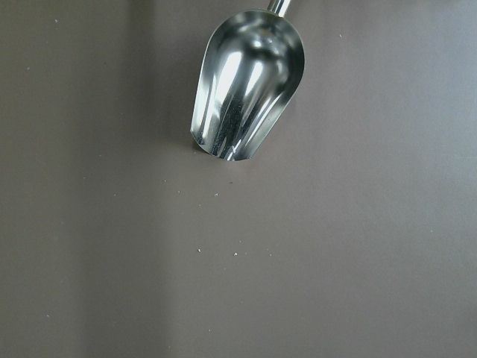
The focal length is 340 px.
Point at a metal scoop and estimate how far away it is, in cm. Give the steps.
Position in the image: (254, 59)
Edges: (202, 65), (295, 89)
Size in pixels = sqrt((295 - 202)^2 + (89 - 65)^2) = 96 px
True size ≈ 9.5 cm
Depth = focal length * true size / size in pixels = 340 * 9.5 / 96 = 33.6 cm
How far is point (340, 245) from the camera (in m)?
0.381
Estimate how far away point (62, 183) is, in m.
0.359
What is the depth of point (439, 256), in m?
0.390
